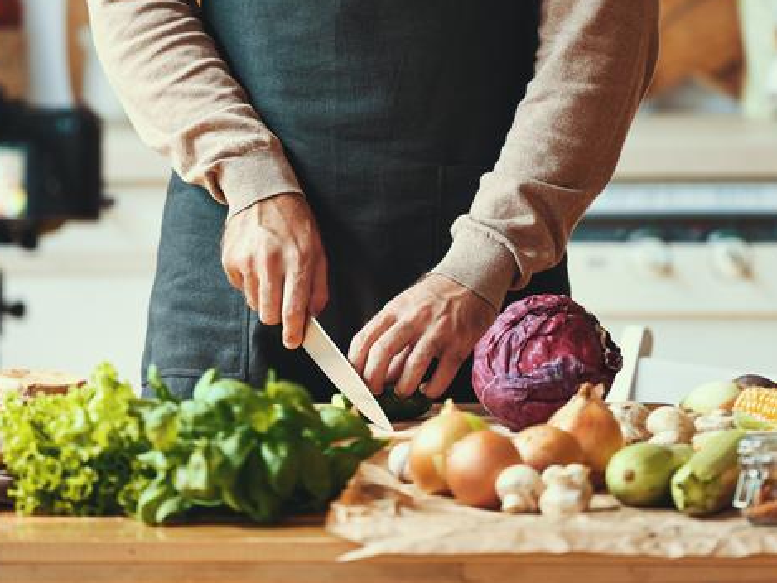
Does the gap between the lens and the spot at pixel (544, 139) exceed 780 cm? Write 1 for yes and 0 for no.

0

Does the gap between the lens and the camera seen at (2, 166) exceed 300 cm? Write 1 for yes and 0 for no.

0

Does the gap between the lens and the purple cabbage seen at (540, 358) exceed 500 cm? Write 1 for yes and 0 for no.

0

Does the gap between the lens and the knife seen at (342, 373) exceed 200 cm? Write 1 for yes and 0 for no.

1

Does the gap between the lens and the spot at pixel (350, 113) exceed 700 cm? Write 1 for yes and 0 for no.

0

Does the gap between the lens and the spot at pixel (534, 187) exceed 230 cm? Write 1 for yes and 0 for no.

1

